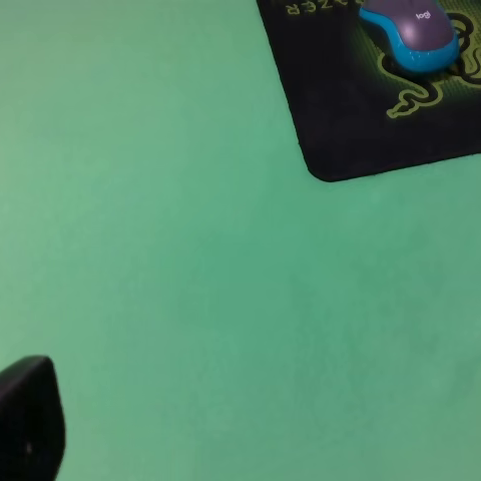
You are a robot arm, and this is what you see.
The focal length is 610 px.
(1) How far sideways must you move the gripper to be aligned with the mouse located at 414,31? Reply in plain English.
Solution: It's 9.8 centimeters right.
(2) Need the vertical delta between the gripper's pointing axis and the mouse located at 414,31 in tool coordinates. Reply in plain English.
Solution: That's 4.1 centimeters up, gripper frame.
(3) I want to know how far the mouse located at 414,31 is from the camera. Reply in plain English.
Solution: About 47.9 centimeters.
